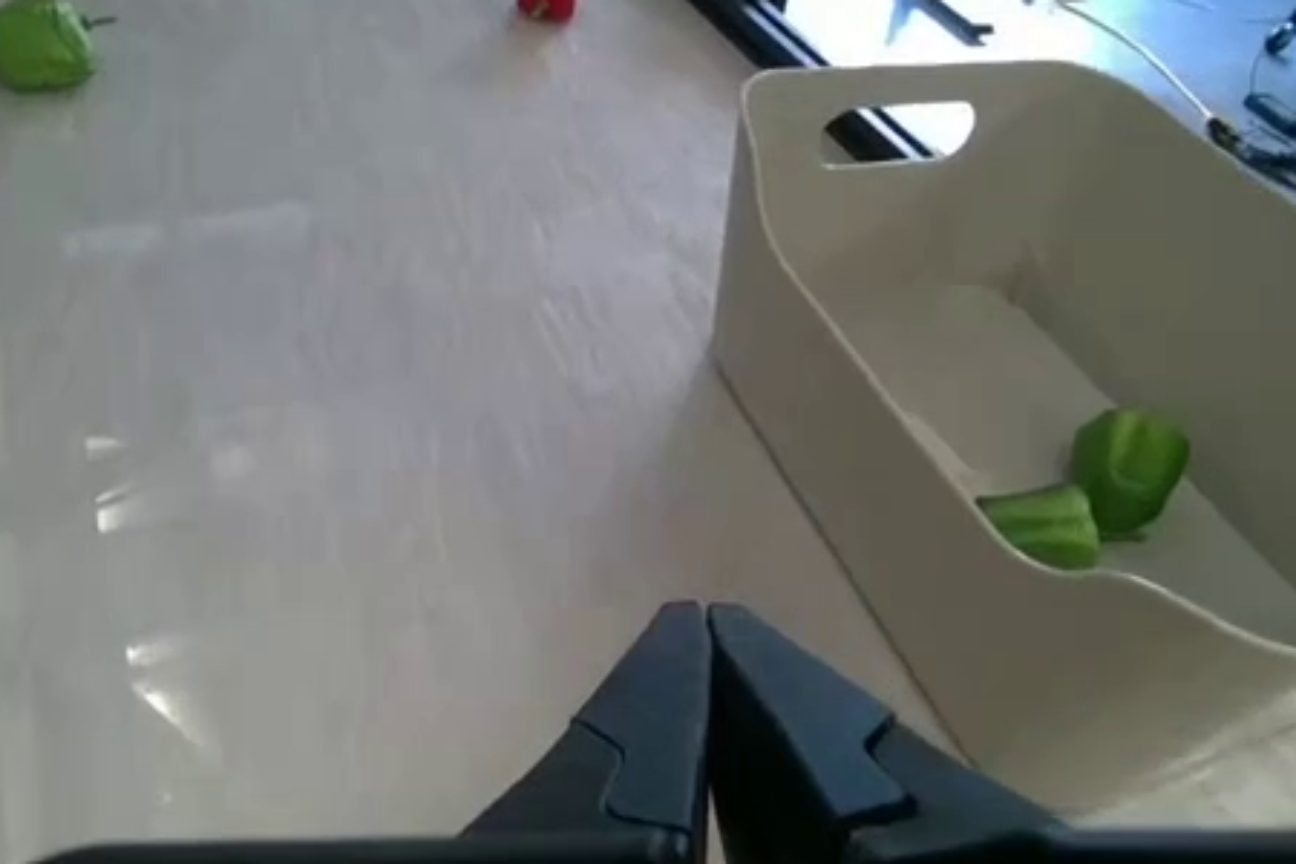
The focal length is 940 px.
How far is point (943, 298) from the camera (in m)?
0.332
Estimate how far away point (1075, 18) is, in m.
2.959
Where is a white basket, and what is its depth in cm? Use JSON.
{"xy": [1058, 275], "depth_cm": 31.6}
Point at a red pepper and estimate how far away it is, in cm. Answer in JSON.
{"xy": [551, 10], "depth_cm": 44.3}
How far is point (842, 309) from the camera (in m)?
0.320
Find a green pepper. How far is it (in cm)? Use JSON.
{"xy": [1127, 462], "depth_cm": 25.4}
